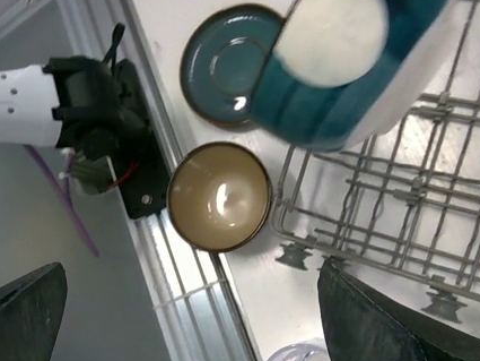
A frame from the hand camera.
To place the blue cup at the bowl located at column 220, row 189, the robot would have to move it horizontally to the left in the image.
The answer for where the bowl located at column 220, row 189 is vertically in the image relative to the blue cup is down.
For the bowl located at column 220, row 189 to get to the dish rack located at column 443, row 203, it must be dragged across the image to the right.
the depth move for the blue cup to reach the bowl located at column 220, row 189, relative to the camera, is farther
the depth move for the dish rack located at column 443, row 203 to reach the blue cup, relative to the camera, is closer
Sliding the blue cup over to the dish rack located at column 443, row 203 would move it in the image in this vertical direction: down.
